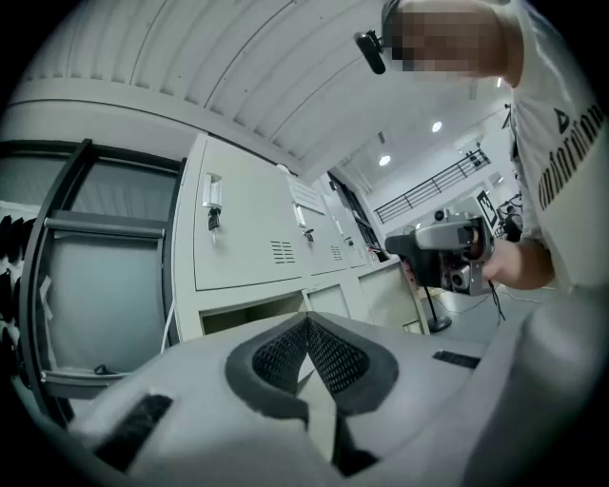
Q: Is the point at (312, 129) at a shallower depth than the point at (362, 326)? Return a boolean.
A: False
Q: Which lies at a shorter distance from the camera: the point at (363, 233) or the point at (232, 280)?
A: The point at (232, 280).
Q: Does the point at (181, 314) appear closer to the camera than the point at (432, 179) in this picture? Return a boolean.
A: True
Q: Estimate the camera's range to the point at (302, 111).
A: 112.9 cm.
